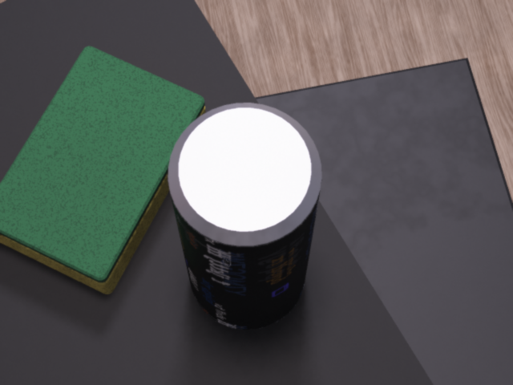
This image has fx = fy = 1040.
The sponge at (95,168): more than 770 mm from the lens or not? Nope
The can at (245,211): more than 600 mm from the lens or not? Nope
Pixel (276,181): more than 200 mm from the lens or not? Yep
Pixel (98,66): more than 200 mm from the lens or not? Yep
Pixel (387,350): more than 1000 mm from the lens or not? Nope
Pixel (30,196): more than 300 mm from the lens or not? Yep
